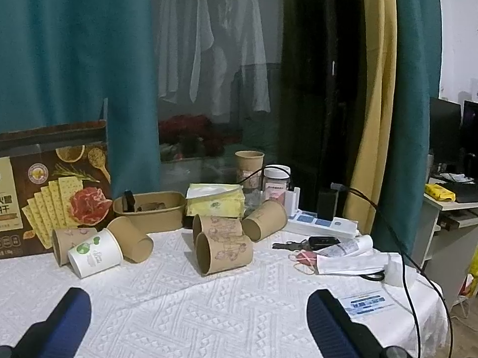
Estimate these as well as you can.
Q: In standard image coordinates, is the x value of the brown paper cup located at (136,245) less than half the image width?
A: yes
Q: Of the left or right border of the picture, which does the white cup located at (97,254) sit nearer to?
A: left
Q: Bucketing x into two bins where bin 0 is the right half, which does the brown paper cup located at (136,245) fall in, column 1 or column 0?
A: column 1
